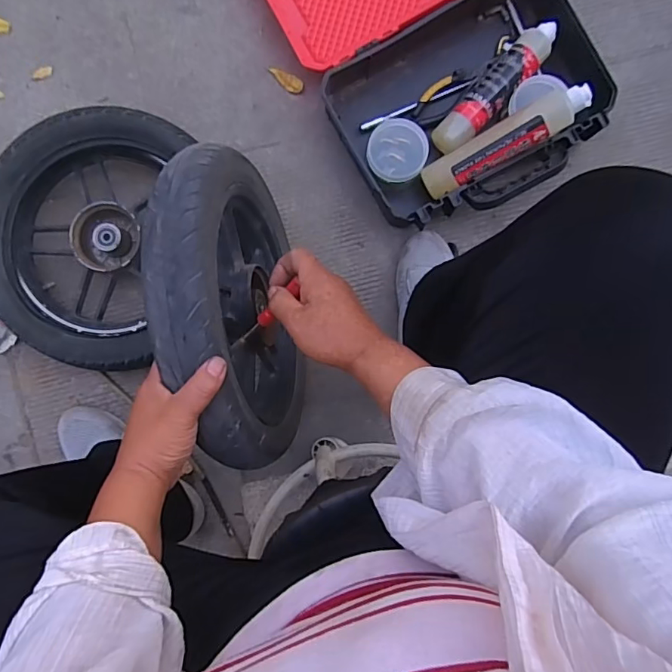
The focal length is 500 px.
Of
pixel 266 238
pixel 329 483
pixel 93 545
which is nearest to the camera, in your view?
pixel 93 545

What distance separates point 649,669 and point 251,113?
784mm

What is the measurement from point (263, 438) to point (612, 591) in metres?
0.323

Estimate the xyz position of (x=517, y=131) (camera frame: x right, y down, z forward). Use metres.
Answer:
(0.241, -0.271, 0.663)

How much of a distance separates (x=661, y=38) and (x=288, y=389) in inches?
31.14

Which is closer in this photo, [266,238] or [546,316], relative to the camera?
[546,316]

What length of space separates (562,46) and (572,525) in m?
0.718

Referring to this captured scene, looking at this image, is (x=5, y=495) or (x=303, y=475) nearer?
(x=5, y=495)

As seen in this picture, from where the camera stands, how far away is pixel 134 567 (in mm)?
342

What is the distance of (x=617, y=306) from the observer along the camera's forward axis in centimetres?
35.8

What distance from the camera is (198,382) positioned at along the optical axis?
1.302 ft

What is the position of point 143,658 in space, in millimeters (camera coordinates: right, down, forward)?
(-116, 195, 301)

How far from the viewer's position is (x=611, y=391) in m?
0.370

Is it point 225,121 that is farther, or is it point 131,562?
point 225,121

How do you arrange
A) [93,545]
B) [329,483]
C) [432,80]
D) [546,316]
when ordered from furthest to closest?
1. [432,80]
2. [329,483]
3. [546,316]
4. [93,545]

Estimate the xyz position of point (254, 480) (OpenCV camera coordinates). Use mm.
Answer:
(-125, 220, 760)

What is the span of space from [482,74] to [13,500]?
2.553 feet

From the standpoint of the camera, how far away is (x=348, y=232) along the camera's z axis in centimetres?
76.6

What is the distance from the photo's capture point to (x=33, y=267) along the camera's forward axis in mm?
708

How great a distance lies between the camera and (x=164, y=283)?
1.310 feet

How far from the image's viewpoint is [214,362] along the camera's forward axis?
0.400 m

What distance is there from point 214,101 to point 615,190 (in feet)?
2.051

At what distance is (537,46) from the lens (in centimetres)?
72.6
